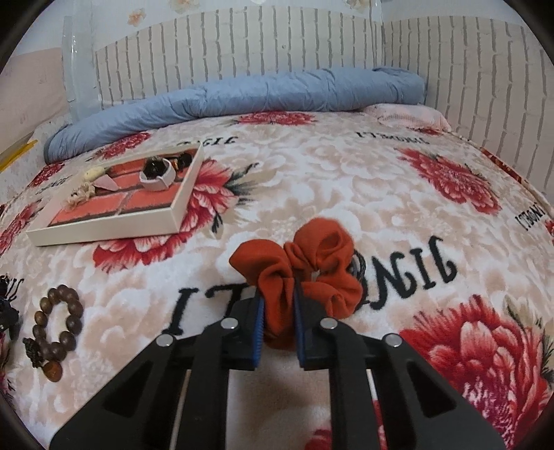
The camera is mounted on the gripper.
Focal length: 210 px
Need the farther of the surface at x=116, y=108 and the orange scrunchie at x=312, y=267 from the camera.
the surface at x=116, y=108
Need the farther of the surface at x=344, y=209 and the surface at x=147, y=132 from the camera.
the surface at x=147, y=132
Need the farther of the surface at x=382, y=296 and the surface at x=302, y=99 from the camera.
the surface at x=302, y=99
